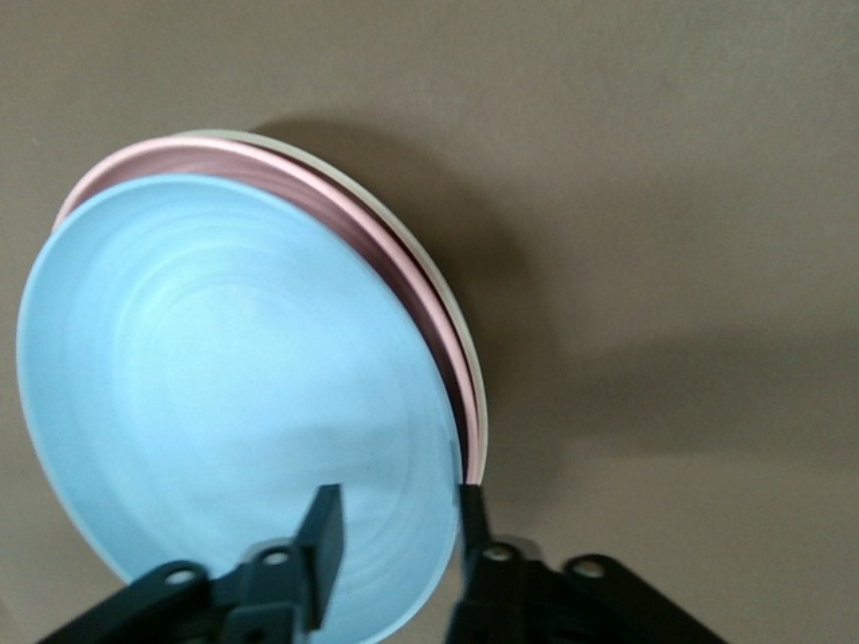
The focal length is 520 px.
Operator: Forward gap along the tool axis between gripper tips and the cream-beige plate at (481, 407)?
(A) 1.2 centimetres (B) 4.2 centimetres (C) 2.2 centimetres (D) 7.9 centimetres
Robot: (A)
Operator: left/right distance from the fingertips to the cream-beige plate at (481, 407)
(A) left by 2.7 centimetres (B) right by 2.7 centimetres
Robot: (B)
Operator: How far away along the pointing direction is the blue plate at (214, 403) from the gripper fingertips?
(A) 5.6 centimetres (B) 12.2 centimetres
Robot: (A)
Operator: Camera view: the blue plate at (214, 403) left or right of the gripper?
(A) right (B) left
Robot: (B)
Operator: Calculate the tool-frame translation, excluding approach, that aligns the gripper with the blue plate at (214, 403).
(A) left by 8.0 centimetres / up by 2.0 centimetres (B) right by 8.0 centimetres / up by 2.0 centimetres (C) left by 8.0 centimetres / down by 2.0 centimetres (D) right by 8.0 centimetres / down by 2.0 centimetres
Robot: (A)
